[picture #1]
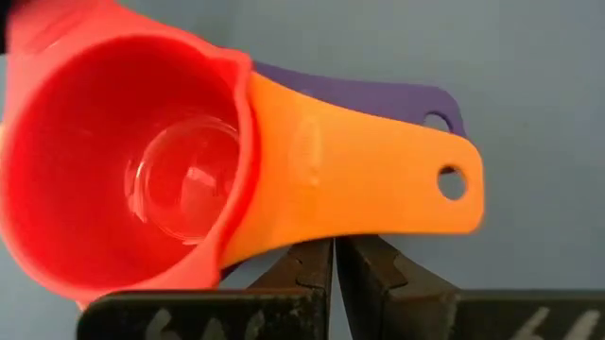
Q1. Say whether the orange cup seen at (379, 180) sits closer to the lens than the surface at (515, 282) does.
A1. yes

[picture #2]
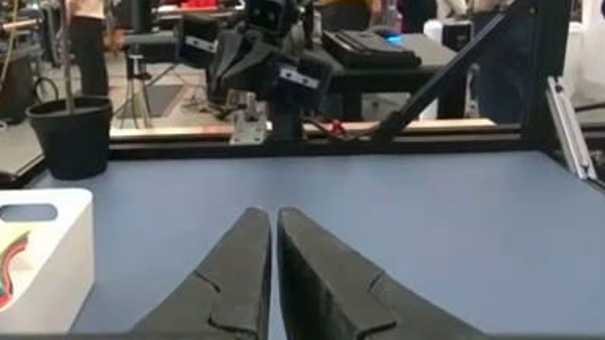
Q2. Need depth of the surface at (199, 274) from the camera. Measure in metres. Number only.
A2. 0.073

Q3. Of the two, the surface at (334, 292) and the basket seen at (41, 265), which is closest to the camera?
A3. surface at (334, 292)

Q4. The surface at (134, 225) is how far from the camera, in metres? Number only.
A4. 0.564

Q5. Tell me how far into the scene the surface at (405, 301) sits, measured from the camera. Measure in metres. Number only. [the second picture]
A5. 0.070

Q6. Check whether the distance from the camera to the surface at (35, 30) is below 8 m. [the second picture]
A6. yes

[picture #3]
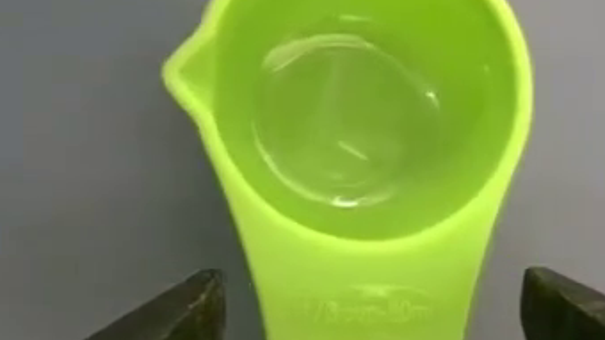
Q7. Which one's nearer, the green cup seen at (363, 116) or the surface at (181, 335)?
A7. surface at (181, 335)

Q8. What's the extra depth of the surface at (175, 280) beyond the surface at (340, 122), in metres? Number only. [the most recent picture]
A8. 0.025

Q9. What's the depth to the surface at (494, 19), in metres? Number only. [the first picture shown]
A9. 0.136

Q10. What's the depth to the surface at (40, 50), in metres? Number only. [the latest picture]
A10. 0.158

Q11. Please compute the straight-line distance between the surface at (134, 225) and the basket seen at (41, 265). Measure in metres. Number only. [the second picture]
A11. 0.238

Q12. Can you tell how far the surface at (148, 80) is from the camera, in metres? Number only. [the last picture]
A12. 0.160

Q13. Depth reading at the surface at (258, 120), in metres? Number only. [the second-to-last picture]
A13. 0.830

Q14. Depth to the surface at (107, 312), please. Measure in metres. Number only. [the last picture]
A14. 0.149

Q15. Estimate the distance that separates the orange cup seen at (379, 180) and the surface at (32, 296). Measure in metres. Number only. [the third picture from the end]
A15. 0.163

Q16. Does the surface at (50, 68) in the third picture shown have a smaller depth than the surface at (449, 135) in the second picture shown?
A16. yes

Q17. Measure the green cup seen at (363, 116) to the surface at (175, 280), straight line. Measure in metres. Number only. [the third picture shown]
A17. 0.066

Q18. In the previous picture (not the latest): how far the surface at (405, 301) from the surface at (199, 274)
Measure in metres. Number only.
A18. 0.028

